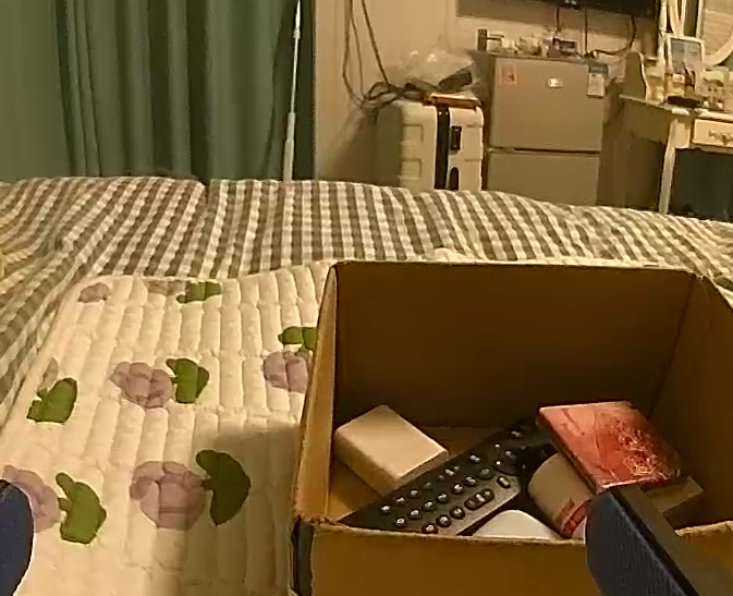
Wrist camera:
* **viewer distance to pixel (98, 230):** 0.58 metres
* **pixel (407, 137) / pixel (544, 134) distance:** 0.46 metres
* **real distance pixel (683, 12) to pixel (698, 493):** 2.49 metres
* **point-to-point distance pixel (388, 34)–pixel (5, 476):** 2.25 metres
